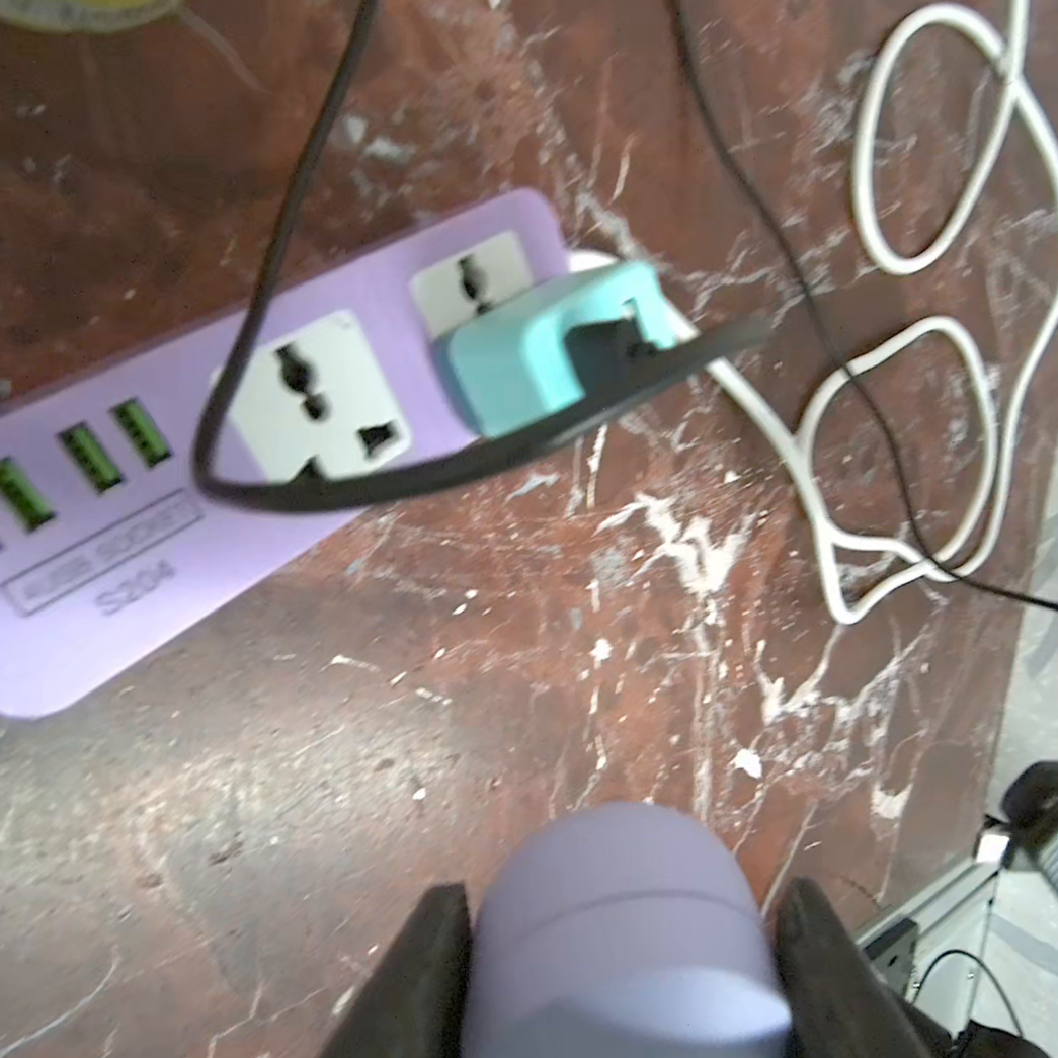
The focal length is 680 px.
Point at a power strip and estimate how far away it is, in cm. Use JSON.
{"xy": [36, 541], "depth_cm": 12.6}
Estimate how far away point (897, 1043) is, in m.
0.065
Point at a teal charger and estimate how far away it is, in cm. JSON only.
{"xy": [516, 359], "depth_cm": 14.1}
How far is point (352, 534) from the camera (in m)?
0.196
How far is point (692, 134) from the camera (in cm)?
25.7
